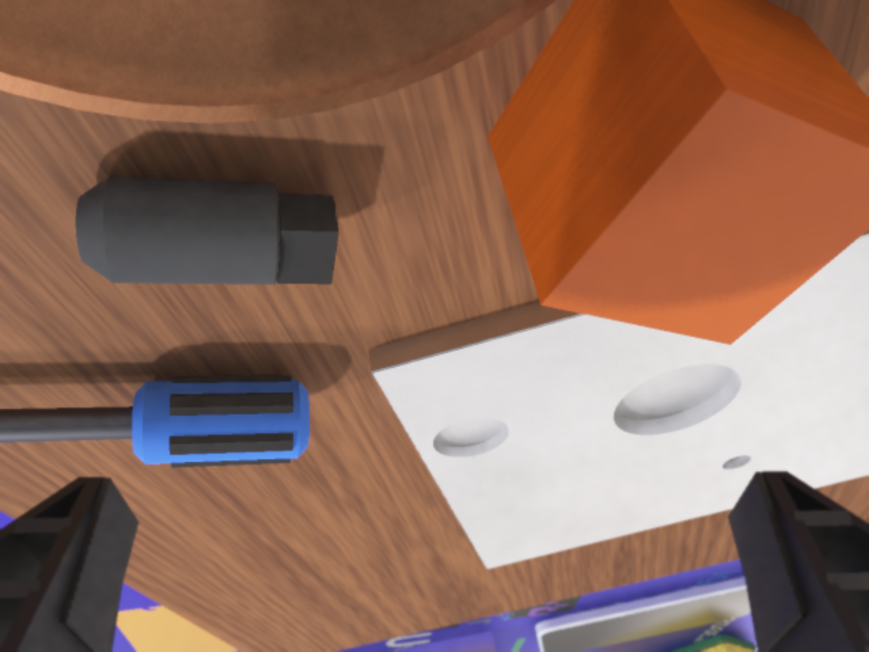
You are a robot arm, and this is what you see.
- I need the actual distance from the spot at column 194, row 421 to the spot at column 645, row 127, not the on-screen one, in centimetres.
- 14.7 centimeters
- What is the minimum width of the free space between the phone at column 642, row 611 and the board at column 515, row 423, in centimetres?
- 14.1 centimeters
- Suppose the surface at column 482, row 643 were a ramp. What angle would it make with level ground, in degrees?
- 90 deg
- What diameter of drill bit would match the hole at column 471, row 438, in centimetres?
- 2.7 centimeters
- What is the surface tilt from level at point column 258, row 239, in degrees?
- 31 deg
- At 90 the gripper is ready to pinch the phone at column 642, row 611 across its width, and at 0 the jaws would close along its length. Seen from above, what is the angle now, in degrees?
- 10 deg
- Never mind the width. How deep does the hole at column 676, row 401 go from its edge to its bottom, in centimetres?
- 0.7 centimeters
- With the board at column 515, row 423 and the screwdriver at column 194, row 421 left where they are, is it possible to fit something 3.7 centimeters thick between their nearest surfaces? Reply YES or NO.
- NO
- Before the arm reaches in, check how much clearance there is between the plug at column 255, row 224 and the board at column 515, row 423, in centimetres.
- 5.2 centimeters
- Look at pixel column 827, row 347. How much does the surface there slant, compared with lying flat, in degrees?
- 0 deg
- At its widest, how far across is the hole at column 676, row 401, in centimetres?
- 4.6 centimeters
